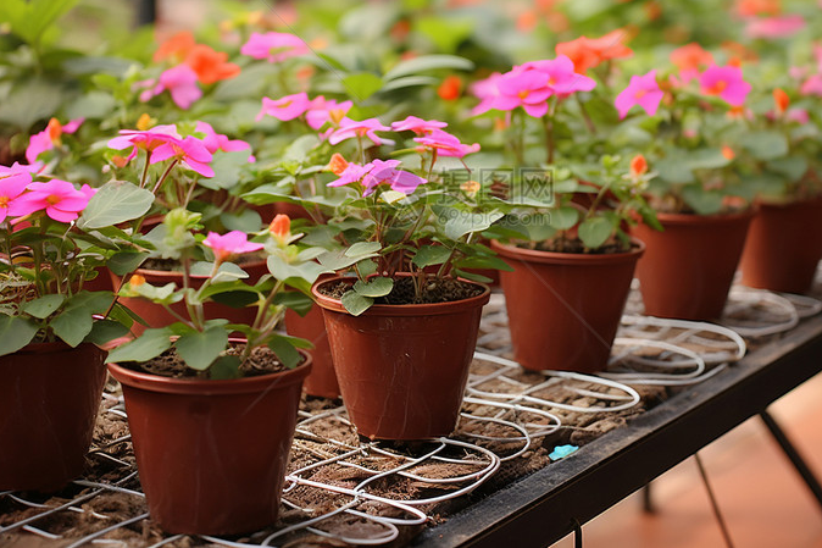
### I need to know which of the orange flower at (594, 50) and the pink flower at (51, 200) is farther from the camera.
orange flower

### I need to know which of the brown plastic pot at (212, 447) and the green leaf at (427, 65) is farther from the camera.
green leaf

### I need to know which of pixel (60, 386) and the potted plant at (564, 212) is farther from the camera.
potted plant at (564, 212)

